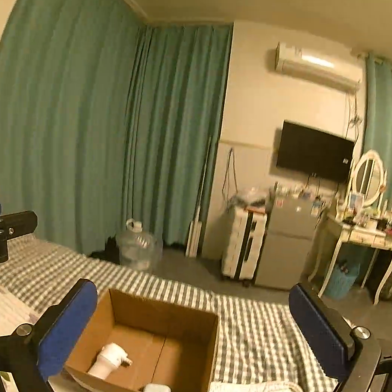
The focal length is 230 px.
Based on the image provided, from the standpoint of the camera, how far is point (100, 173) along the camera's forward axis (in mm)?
1826

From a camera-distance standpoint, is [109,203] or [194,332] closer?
[194,332]

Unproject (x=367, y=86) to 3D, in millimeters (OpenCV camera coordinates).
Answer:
(1705, -1152, 1650)

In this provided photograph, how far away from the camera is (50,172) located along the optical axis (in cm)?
123.6

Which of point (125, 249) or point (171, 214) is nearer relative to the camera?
point (125, 249)

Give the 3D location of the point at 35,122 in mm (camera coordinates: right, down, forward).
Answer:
(-914, -446, 1048)

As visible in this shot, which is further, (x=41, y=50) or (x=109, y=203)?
(x=109, y=203)

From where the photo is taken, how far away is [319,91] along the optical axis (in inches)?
70.45

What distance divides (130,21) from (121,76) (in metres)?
0.628

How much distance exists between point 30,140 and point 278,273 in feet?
6.628

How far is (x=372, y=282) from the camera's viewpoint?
1693 mm

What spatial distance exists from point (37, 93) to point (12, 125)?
9.78 inches

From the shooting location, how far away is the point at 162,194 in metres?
2.252

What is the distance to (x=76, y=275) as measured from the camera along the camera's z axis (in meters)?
0.531

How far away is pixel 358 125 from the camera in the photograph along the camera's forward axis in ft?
5.722

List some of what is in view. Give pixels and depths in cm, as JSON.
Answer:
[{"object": "open cardboard box", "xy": [156, 311], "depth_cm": 38.8}, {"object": "white spray bottle", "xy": [110, 361], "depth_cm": 30.9}, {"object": "small white case", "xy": [156, 390], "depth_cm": 27.6}]

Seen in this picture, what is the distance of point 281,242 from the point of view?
5.593 feet

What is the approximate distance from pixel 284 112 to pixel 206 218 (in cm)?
125.1
